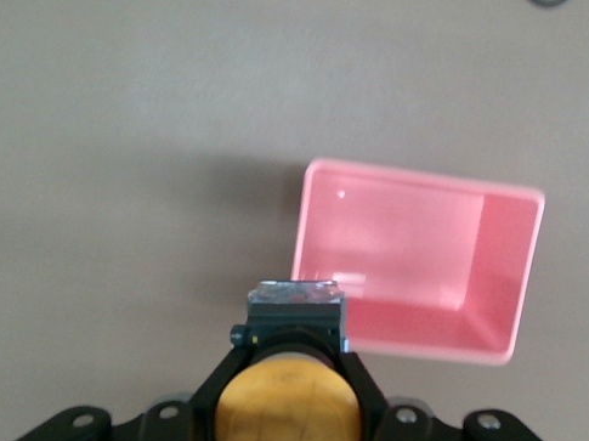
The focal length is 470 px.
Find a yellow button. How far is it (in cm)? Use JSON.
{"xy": [289, 413], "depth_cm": 12.1}
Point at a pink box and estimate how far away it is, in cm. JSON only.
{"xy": [426, 252], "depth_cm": 35.4}
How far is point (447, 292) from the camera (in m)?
0.360
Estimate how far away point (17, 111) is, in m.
0.318
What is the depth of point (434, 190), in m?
0.346
